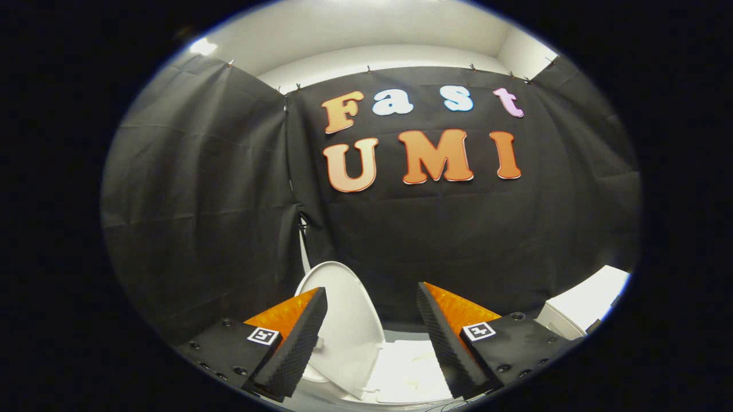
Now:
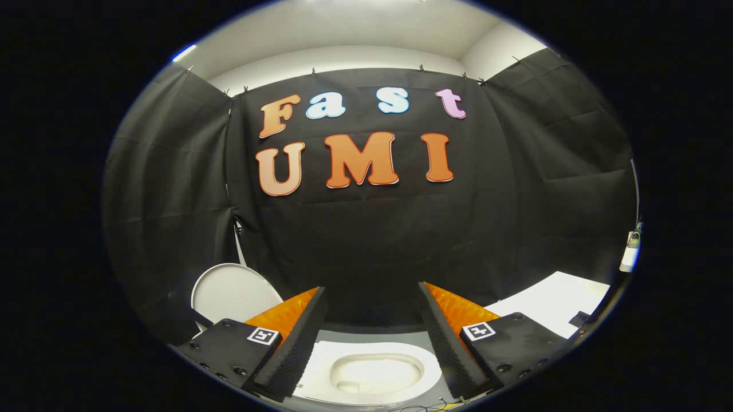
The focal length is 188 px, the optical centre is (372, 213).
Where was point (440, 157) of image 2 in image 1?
[508, 155]
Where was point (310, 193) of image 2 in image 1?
[384, 189]
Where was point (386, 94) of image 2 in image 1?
[449, 92]
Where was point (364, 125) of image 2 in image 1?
[434, 122]
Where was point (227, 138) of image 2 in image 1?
[288, 134]
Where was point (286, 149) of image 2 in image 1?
[358, 144]
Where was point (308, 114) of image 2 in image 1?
[375, 111]
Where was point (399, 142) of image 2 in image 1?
[470, 140]
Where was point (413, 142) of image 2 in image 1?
[482, 140]
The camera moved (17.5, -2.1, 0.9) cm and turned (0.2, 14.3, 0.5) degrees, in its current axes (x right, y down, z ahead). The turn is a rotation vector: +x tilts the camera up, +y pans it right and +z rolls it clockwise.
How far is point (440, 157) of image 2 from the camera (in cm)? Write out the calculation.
Match in image 1: (508, 155)
Lens distortion: too large to triangulate
Depth by eye ≈ 107.7 cm
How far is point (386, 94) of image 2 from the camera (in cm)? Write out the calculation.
Match in image 1: (449, 92)
Lens distortion: too large to triangulate
Depth by eye ≈ 107.4 cm
